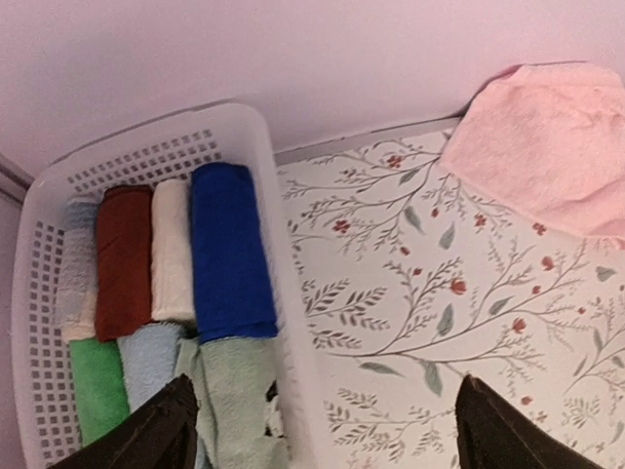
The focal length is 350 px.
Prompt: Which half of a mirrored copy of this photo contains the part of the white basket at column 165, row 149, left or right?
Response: right

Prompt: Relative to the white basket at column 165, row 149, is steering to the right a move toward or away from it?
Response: away from

